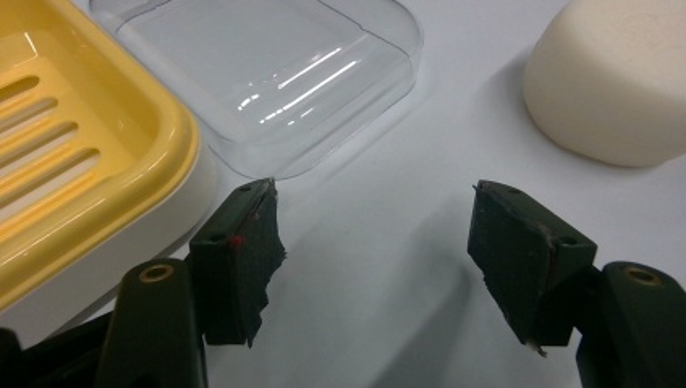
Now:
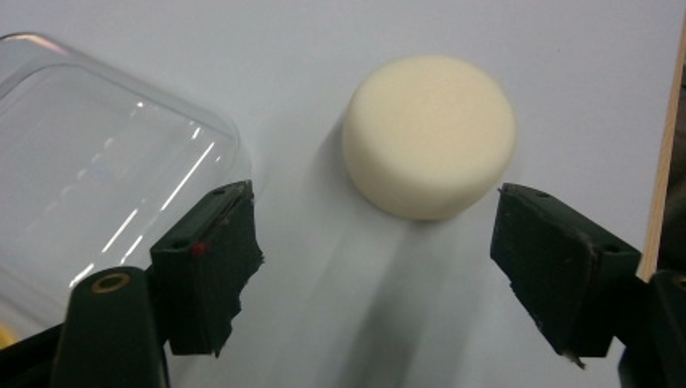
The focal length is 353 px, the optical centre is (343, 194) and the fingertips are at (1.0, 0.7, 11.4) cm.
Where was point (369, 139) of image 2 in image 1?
[586, 40]
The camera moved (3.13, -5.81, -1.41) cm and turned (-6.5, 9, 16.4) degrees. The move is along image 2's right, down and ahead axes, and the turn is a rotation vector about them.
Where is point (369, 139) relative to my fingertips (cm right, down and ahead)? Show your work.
Match in image 1: (586, 40)
Lens distortion: small
Corrected for the turn = (586, 40) rotated by (6.5, -9, -16.4) degrees = (469, -50)
Disparity in y = -50 - 139 = -189 px
Pixels from centre = -50 - 194 = -244 px
Depth = (focal length × move down - pixels from centre × move ahead) / disparity = (353 × (-5.81) - (-244) × (-1.41)) / (-189) = (-2050.93 - 344.04) / (-189) = -2394.97 / (-189) = 12.7 cm
Right of the camera = (x - centre x) × depth / focal length = (369 - 343) × 12.7 / 353 = 0.9 cm
Down from the camera = (y - centre y) × depth / focal length = (139 - 194) × 12.7 / 353 = -2.0 cm
Offset = (right, down, depth) - fingertips = (0.9, -2.0, 12.7) - (1.0, 0.7, 11.4) = (-0.1, -2.7, 1.3) cm
Would closing now pinch that exact spot? no
